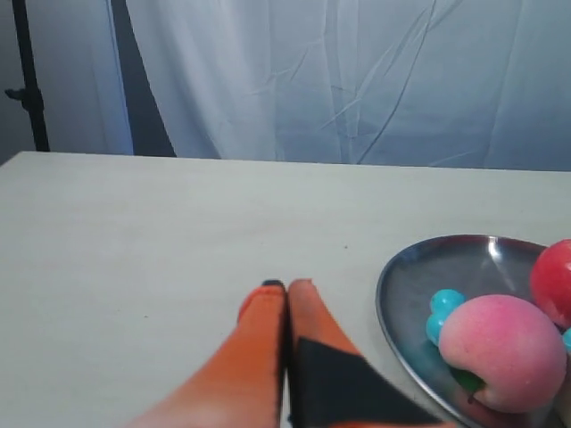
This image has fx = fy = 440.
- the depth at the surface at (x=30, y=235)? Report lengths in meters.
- 0.483 m or so.
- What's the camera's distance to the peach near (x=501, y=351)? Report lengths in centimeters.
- About 27.7 cm.
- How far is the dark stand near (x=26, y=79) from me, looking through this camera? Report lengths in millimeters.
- The dark stand near (x=26, y=79) sits about 586 mm away.
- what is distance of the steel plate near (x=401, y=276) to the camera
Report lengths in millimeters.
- That's 413 mm.
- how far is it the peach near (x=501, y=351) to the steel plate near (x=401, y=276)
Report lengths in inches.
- About 5.5 in.
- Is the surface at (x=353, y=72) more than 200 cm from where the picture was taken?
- No
